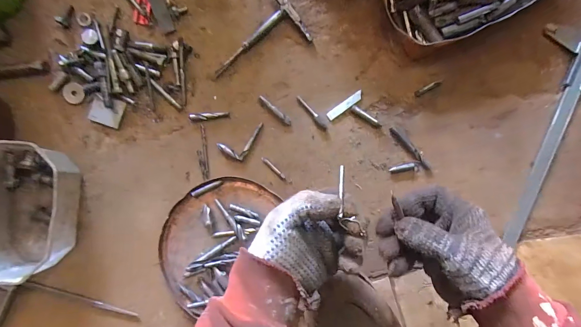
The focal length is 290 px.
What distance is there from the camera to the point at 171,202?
0.438 metres

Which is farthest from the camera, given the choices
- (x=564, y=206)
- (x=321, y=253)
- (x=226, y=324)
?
(x=564, y=206)

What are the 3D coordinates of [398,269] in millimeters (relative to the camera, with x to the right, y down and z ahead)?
(119, 117, 326)

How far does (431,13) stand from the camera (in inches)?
16.23

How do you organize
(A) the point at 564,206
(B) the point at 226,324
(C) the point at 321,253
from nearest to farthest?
(B) the point at 226,324, (C) the point at 321,253, (A) the point at 564,206

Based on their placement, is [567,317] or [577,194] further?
[577,194]

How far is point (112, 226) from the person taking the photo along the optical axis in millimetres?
440

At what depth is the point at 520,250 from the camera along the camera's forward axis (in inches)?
16.79

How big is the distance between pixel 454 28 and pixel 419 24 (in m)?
0.049

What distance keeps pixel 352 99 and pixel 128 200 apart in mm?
368

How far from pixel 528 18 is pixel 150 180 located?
605 millimetres

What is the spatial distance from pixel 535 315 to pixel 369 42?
375 mm

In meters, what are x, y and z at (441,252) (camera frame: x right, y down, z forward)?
(0.148, 0.086, 0.287)

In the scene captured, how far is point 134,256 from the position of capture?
43.9 cm

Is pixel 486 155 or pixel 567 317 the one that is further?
pixel 486 155

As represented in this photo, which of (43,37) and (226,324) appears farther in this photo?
(43,37)

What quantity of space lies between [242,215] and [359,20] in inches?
13.18

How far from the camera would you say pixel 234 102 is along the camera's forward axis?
0.447 m

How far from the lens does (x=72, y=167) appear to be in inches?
16.87

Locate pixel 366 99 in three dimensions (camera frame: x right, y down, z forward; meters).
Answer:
(0.114, -0.096, 0.441)

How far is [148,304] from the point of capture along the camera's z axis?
431 mm

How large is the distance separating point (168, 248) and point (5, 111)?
0.321 m

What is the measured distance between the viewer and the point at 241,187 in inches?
17.00
